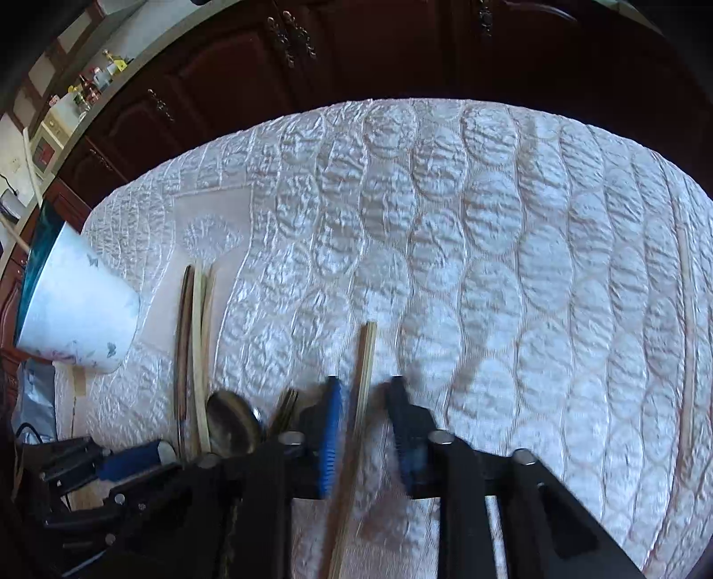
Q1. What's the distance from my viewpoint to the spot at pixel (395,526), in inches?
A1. 3.6 inches

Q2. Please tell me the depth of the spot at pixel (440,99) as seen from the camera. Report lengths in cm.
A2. 11.9 centimeters

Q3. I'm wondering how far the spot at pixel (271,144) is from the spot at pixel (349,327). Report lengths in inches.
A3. 5.1 inches

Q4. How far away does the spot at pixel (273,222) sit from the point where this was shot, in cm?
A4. 15.8 centimeters

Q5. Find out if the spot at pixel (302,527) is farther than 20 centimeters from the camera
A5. no

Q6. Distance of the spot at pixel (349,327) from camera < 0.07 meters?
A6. no

